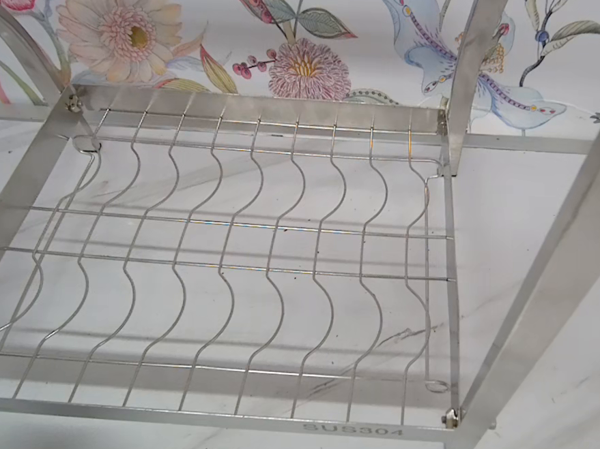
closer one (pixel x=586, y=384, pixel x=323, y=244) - pixel x=586, y=384
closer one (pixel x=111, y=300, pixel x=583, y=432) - pixel x=583, y=432
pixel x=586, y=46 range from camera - 443 millimeters
